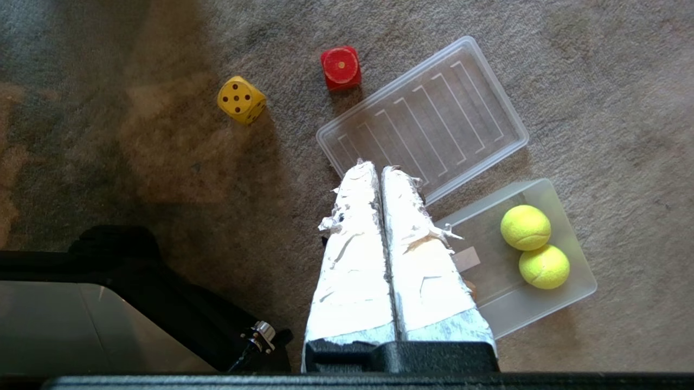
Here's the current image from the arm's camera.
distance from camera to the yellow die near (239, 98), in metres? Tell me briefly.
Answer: Approximately 0.477 m.
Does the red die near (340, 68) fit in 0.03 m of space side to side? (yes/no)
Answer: No.
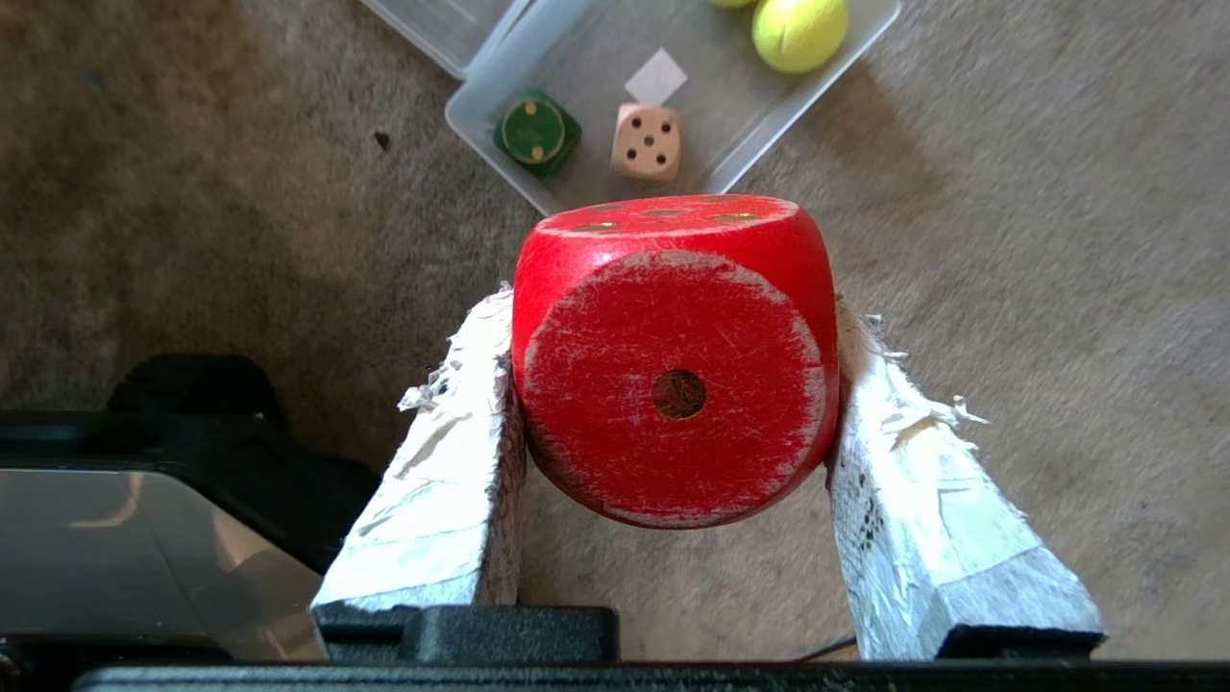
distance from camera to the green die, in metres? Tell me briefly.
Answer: Approximately 0.439 m.
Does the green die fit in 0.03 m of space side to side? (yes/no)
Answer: No.
